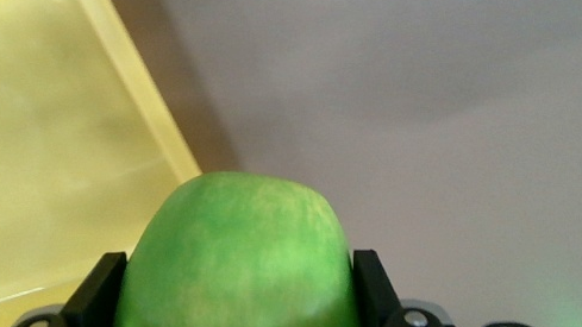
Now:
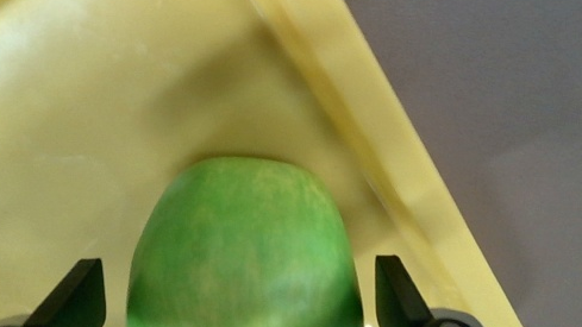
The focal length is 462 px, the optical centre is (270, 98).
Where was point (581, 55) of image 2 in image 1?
[285, 92]
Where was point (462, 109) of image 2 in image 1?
[218, 111]
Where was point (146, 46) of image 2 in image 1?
[34, 42]
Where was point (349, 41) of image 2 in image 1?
[129, 62]
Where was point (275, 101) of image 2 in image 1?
[106, 86]
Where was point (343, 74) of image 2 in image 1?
[126, 78]
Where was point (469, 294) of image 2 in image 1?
hidden
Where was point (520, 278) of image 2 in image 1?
hidden
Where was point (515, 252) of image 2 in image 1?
hidden
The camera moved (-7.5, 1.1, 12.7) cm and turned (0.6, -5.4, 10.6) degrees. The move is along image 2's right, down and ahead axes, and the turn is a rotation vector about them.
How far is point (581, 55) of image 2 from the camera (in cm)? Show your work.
Same point in image 1: (285, 92)
Lens distortion: small
With the camera's turn undone = (285, 92) rotated by (-0.6, 5.4, -10.6) degrees = (328, 90)
Shift in x = 328 - 581 = -253 px
Pixels from centre = 328 - 270 = 58 px
Depth = (focal length · move right - pixels from centre · move ahead) / shift = (462 · (-7.5) - 58 · 12.7) / (-253) = (-3465 - 736.6) / (-253) = -4201.6 / (-253) = 16.6 cm
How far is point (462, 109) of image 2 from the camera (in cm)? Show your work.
Same point in image 1: (218, 111)
Lens distortion: small
With the camera's turn undone = (218, 111) rotated by (-0.6, 5.4, -10.6) degrees = (265, 121)
Shift in x = 265 - 462 = -197 px
Pixels from centre = 265 - 270 = -5 px
Depth = (focal length · move right - pixels from centre · move ahead) / shift = (462 · (-7.5) - (-5) · 12.7) / (-197) = (-3465 - (-63.5)) / (-197) = -3401.5 / (-197) = 17.3 cm
